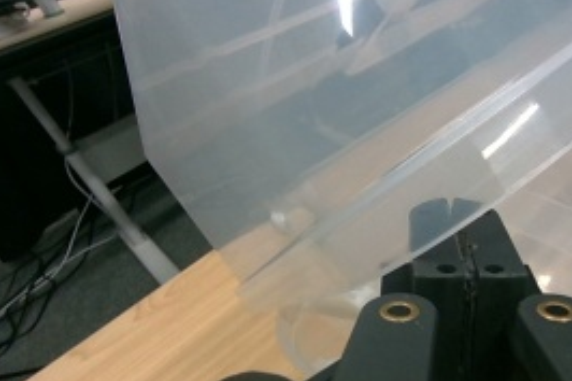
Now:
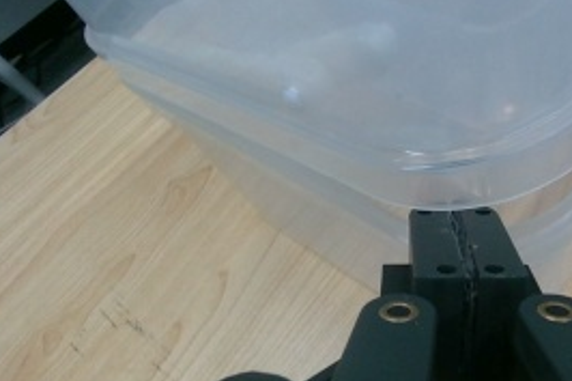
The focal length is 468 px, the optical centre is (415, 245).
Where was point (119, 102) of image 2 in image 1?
[231, 294]
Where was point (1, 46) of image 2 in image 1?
[111, 182]
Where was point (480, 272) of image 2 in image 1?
on the gripper
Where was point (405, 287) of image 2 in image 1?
on the gripper
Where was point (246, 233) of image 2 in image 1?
out of view
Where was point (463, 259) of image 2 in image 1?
on the gripper
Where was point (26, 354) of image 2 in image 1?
out of view
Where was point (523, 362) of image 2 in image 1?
on the gripper
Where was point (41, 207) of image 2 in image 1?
out of view
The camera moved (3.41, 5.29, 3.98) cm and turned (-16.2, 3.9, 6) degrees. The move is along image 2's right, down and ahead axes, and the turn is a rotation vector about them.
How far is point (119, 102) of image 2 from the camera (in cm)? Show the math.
Match in image 1: (231, 294)
Lens distortion: small
With the camera's turn undone = (231, 294) rotated by (16.2, -3.9, -6) degrees = (191, 182)
Disparity in y = 182 - 102 = 80 px
Pixels from centre = 182 - 245 = -63 px
Depth = (focal length * move down - pixels from centre * move ahead) / disparity = (468 * 5.29 - (-63) * 3.98) / 80 = (2475.72 - (-250.74)) / 80 = 2726.46 / 80 = 34.1 cm
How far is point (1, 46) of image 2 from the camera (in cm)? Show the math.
Match in image 1: (111, 182)
Lens distortion: small
With the camera's turn undone = (111, 182) rotated by (16.2, -3.9, -6) degrees = (25, 71)
Disparity in y = 71 - 46 = 25 px
Pixels from centre = 71 - 245 = -174 px
Depth = (focal length * move down - pixels from centre * move ahead) / disparity = (468 * 5.29 - (-174) * 3.98) / 25 = (2475.72 - (-692.52)) / 25 = 3168.24 / 25 = 126.7 cm
